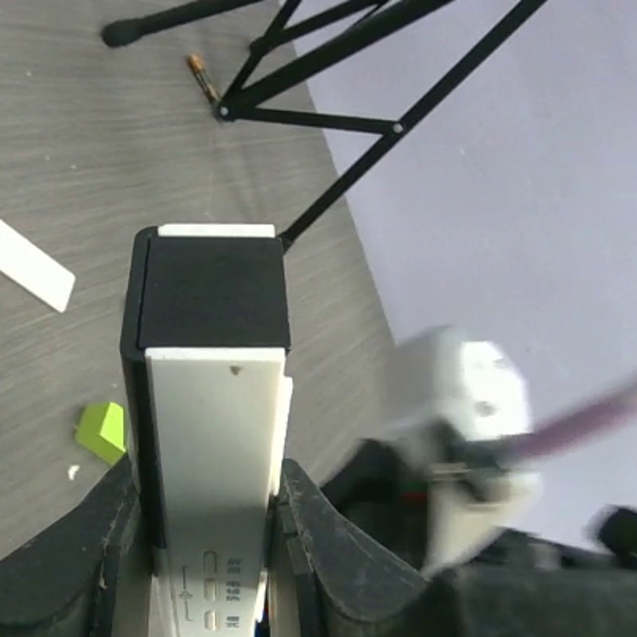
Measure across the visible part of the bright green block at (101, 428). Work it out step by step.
Physical size ≈ 3.3 cm
Endpoints: (101, 403), (101, 457)
Size in pixels = 457 - 403 = 54 px
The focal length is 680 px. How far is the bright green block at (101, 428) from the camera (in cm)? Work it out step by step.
Distance from the camera = focal length · physical size / size in pixels = 680 · 3.3 / 54 = 41.6 cm
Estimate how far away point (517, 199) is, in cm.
73.0
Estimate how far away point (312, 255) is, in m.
0.702
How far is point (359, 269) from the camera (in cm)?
78.8
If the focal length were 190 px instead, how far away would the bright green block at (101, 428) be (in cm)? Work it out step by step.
Distance from the camera = focal length · physical size / size in pixels = 190 · 3.3 / 54 = 11.6 cm
